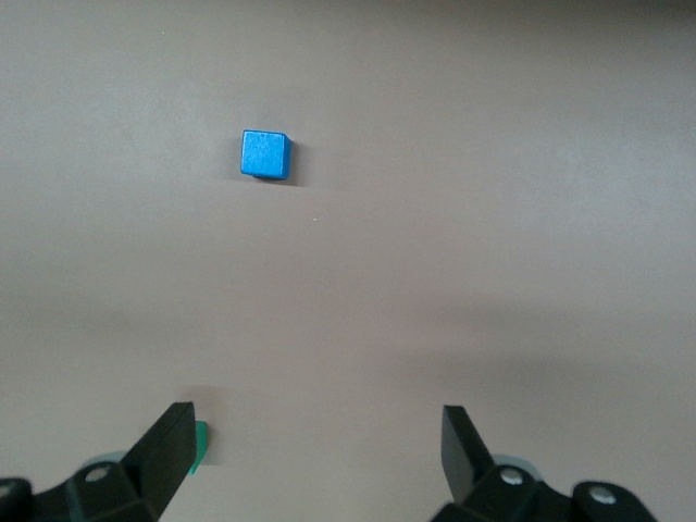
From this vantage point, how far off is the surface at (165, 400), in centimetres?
approximately 57.6 cm
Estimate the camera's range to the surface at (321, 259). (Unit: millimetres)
approximately 552 mm
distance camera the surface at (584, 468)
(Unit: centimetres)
approximately 58.4 cm
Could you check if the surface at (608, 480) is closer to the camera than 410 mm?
no
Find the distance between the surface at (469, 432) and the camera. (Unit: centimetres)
approximately 12.7 cm
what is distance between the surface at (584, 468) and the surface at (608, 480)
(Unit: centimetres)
approximately 3.9 cm
